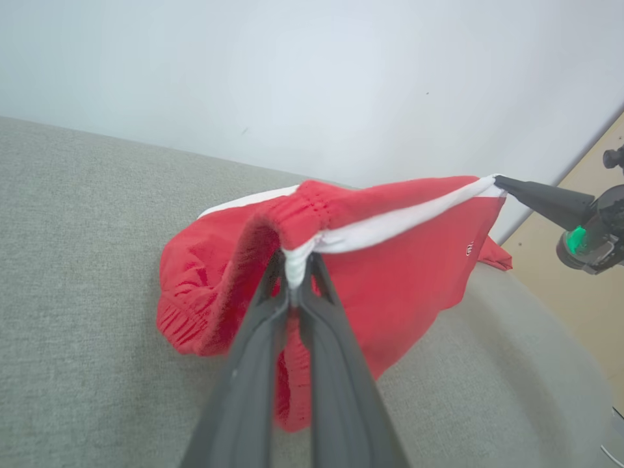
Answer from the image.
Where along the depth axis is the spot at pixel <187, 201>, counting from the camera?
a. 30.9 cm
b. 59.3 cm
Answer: a
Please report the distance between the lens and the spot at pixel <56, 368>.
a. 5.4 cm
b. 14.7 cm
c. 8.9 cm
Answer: b
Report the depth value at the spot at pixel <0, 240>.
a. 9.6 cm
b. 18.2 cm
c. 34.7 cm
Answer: b
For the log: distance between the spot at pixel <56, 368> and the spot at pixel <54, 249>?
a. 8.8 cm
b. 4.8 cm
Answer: a
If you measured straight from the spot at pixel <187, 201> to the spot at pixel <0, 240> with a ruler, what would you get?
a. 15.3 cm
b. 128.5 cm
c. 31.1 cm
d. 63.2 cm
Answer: a
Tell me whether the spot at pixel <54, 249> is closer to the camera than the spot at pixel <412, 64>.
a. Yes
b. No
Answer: a
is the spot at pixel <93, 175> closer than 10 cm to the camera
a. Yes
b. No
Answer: b
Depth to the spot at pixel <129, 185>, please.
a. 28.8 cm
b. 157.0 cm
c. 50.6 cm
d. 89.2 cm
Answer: a
